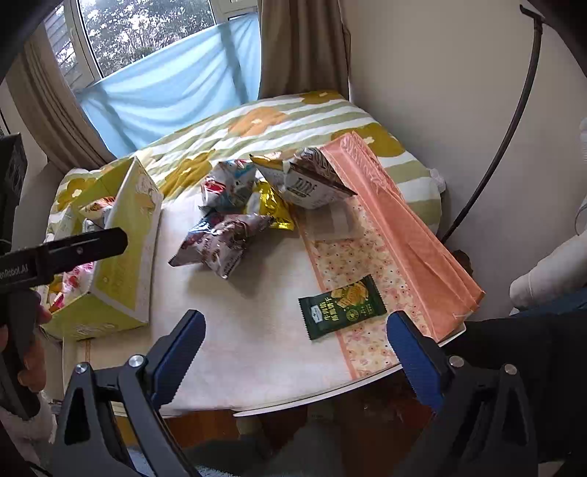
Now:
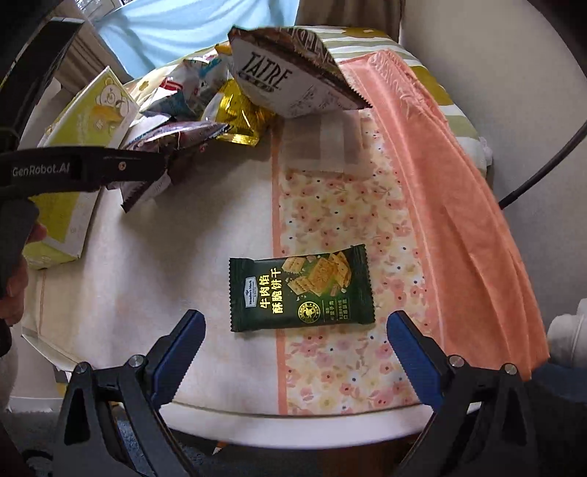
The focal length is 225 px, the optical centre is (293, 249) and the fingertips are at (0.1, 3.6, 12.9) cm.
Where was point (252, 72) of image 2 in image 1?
[297, 188]
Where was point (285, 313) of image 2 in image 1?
[340, 319]
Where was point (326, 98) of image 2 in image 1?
[332, 195]
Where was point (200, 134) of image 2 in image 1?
[258, 225]
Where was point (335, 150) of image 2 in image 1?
[342, 225]
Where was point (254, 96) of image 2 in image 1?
[292, 199]
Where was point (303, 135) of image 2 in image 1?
[320, 218]
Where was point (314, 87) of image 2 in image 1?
[327, 191]
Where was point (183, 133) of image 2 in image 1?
[247, 224]
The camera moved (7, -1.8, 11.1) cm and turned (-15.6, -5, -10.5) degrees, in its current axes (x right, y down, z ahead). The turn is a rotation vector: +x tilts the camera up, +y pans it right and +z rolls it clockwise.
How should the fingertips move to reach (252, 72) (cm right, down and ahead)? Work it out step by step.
Same point in image 1: (297, 188)
Lens distortion: too large to triangulate
Depth ≈ 11.1 cm
Right of the camera ≈ -2.6 cm
Down from the camera ≈ -11.6 cm
Offset = (right, down, depth) - fingertips = (-2.6, -11.6, 11.1) - (0.1, 3.6, 12.9) = (-2.7, -15.2, -1.8) cm
Between the fingers? no
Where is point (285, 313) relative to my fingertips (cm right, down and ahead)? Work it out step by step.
Same point in image 1: (340, 319)
Lens distortion: small
Corrected for the turn = (340, 319) rotated by (15.6, 5, 10.5) degrees = (350, 265)
Parallax in x = 350 - 285 = 65 px
Pixels from centre = 350 - 293 = 57 px
Depth = (focal length × move right - pixels from centre × move ahead) / parallax = (225 × 7 - 57 × 11.1) / 65 = (1575 - 632.7) / 65 = 942.3 / 65 = 14.5 cm
Right of the camera = (x - centre x) × depth / focal length = (285 - 293) × 14.5 / 225 = -0.5 cm
Down from the camera = (y - centre y) × depth / focal length = (313 - 249) × 14.5 / 225 = 4.1 cm
Offset = (right, down, depth) - fingertips = (-0.5, 4.1, 14.5) - (0.1, 3.6, 12.9) = (-0.6, 0.5, 1.6) cm
Between the fingers? maybe
